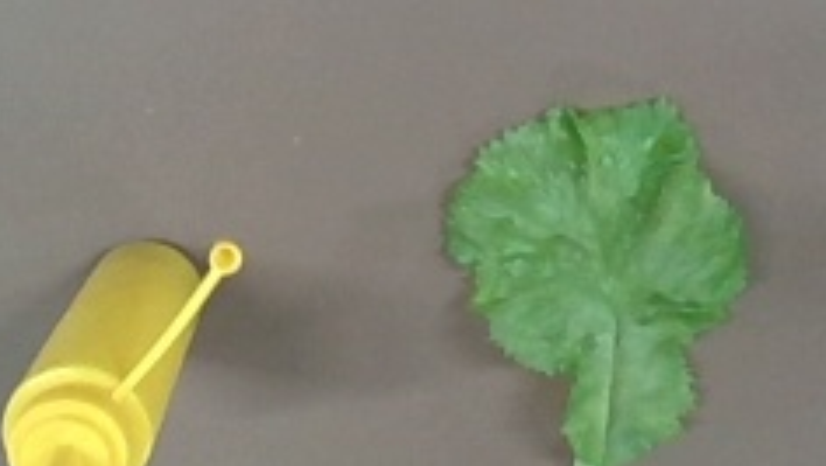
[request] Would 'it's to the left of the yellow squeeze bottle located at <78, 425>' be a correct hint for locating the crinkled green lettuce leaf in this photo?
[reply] no
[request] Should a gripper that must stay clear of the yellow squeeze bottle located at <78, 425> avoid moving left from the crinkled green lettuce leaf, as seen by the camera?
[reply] yes
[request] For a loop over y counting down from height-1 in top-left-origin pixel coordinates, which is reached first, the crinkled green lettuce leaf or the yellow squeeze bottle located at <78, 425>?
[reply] the yellow squeeze bottle
